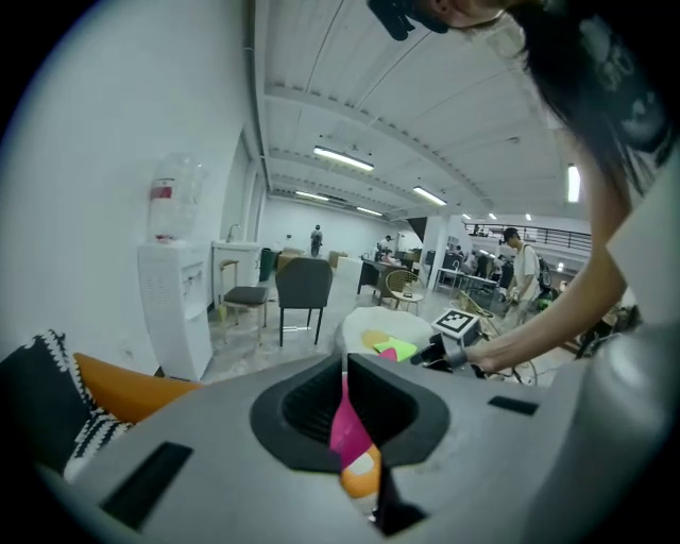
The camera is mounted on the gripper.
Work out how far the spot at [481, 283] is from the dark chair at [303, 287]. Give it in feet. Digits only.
15.3

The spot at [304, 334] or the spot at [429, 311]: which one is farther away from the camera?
spot at [429, 311]

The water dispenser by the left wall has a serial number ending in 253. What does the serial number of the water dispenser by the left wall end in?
Its serial number ends in 253.

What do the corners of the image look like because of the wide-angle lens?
They are dark, almost black.

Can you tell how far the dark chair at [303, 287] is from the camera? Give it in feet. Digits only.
3.8

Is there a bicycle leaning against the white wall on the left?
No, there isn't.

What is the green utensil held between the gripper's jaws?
It's pink, not green.

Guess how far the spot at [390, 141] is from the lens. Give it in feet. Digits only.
7.4

